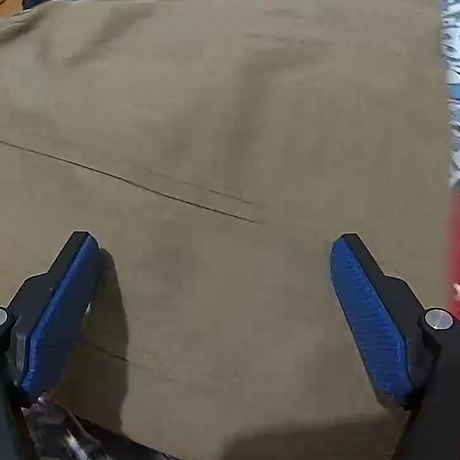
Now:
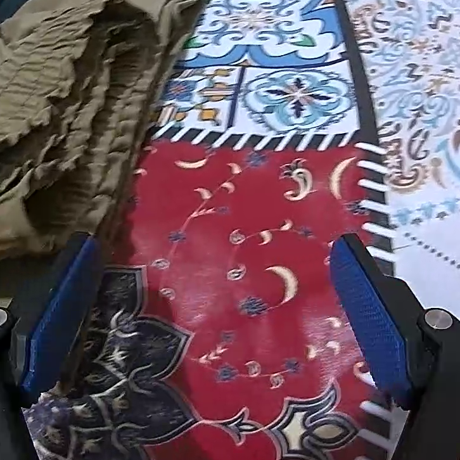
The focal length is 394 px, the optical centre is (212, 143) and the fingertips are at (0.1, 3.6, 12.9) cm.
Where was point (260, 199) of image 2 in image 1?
[452, 246]
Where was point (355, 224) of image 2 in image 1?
out of view
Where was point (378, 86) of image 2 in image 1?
out of view
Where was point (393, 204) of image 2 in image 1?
out of view
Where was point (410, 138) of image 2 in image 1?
out of view
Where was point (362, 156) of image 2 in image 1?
out of view
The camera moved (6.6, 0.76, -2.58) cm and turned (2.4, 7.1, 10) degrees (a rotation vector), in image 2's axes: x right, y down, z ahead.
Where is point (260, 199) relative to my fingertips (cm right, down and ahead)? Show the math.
Same point in image 1: (452, 246)
Lens distortion: too large to triangulate
Estimated depth ≈ 16.9 cm
Right of the camera = (x - centre x) · depth / focal length = (260 - 212) · 16.9 / 394 = 2.1 cm
Down from the camera = (y - centre y) · depth / focal length = (199 - 143) · 16.9 / 394 = 2.4 cm
Offset = (right, down, depth) - fingertips = (2.1, 2.4, 16.9) - (0.1, 3.6, 12.9) = (2.0, -1.2, 4.0) cm
Between the fingers? no
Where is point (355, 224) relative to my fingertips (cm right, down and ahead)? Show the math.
Same point in image 1: out of view, so can't triangulate
Estimated depth ≈ 15.0 cm
Right of the camera ≈ 5.8 cm
Down from the camera ≈ 3.3 cm
Offset = (right, down, depth) - fingertips = (5.8, 3.3, 15.0) - (0.1, 3.6, 12.9) = (5.7, -0.3, 2.1) cm
Between the fingers? no
